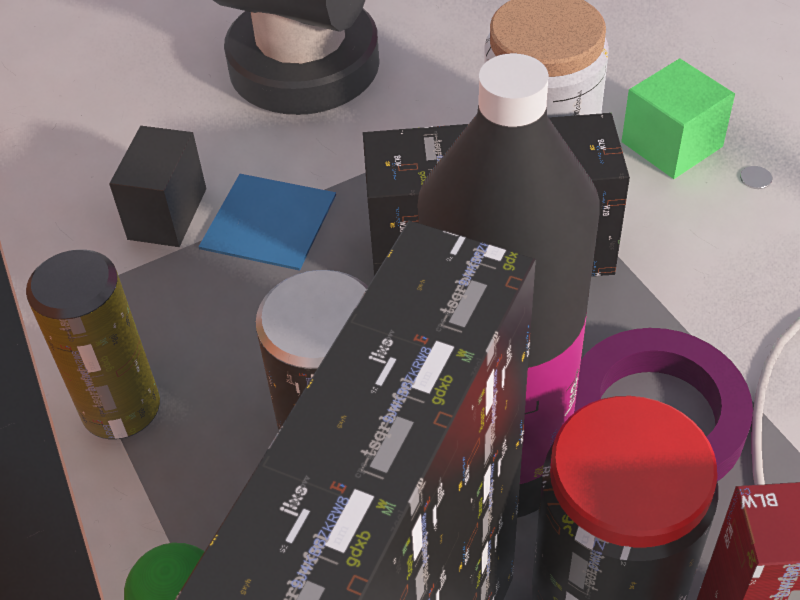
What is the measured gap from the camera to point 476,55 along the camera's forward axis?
3.303ft

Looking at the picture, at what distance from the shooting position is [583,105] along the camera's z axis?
82.7 centimetres

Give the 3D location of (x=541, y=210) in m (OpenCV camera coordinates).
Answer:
(0.064, -0.041, 0.532)

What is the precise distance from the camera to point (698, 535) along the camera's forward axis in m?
0.570

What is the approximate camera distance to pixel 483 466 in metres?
0.507

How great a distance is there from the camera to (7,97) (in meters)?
0.997

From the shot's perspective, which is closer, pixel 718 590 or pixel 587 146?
pixel 718 590

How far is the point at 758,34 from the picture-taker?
3.310ft

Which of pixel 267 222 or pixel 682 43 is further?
pixel 682 43

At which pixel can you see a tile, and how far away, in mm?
(268,221), 886 mm

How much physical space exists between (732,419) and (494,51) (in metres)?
0.298

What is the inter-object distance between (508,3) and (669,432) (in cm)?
37.8

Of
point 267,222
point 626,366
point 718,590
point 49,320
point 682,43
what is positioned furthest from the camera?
point 682,43

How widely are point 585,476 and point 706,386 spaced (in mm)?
223

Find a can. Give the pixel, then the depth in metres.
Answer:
(94, 342), 0.689 metres

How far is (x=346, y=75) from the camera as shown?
3.111ft

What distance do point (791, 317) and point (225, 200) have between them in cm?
42.4

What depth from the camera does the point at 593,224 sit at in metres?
0.555

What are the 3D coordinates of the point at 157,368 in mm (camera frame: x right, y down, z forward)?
(-166, 47, 805)
